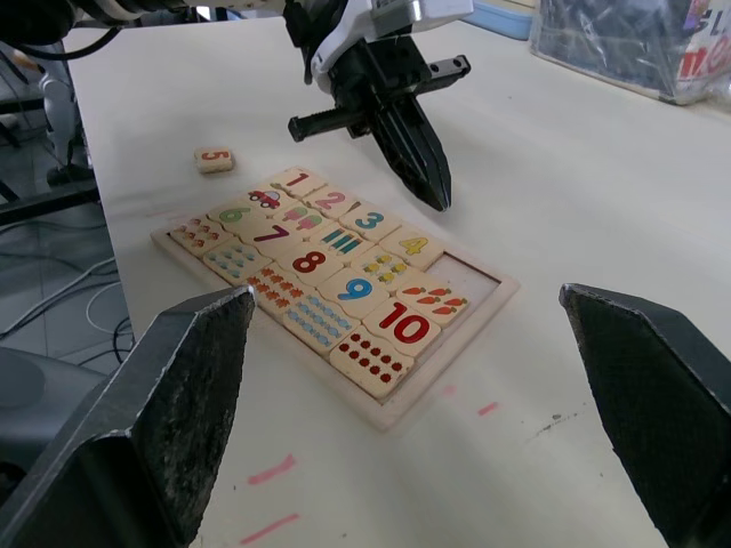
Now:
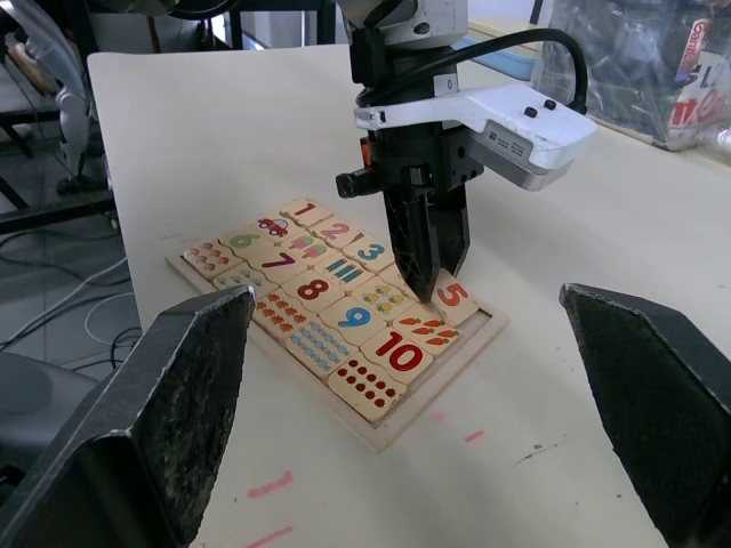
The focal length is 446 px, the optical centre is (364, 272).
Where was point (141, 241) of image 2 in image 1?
[125, 220]
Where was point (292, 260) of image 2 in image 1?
[286, 233]
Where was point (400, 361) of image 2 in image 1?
[405, 333]
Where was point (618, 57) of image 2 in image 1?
[621, 8]
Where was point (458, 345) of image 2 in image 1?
[467, 313]
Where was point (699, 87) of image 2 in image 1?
[709, 34]
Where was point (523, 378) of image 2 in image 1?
[537, 345]
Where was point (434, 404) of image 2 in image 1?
[444, 377]
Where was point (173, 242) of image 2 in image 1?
[158, 220]
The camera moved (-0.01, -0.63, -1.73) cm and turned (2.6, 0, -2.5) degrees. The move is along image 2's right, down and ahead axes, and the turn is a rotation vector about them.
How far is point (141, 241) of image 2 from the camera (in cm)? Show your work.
Same point in image 1: (125, 220)
Lens distortion: small
Without the rotation = (125, 220) rotated by (-2.6, 0, 2.5) degrees = (128, 230)
Disparity in x = 128 - 141 = -13 px
Pixels from centre = 128 - 364 = -236 px
Depth = (focal length × move right - pixels from centre × move ahead) / disparity = (446 × (-0.01) - (-236) × (-1.73)) / (-13) = (-4.46 - 408.28) / (-13) = -412.74 / (-13) = 31.7 cm
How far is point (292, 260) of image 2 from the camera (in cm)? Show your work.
Same point in image 1: (286, 233)
Lens distortion: small
Without the rotation = (286, 233) rotated by (-2.6, 0, 2.5) degrees = (288, 250)
Disparity in y = 250 - 260 = -10 px
Pixels from centre = 250 - 272 = -22 px
Depth = (focal length × move down - pixels from centre × move ahead) / disparity = (446 × (-0.63) - (-22) × (-1.73)) / (-10) = (-280.98 - 38.06) / (-10) = -319.04 / (-10) = 31.9 cm
